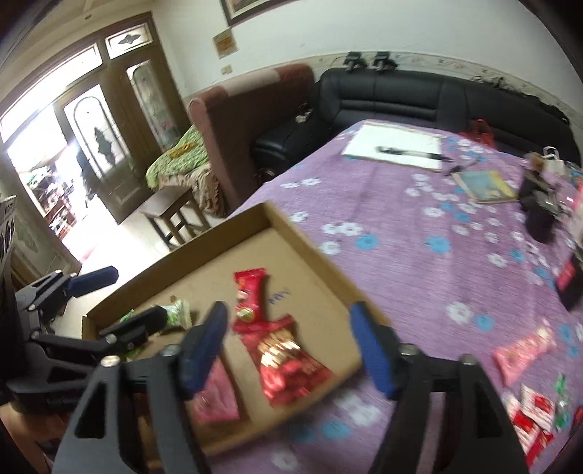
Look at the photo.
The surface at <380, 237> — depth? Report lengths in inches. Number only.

9.6

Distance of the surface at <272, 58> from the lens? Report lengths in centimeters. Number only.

144.1

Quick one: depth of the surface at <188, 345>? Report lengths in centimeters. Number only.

7.2

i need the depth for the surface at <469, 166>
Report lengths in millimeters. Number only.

300

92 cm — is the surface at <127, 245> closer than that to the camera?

no

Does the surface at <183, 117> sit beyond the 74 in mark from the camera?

yes

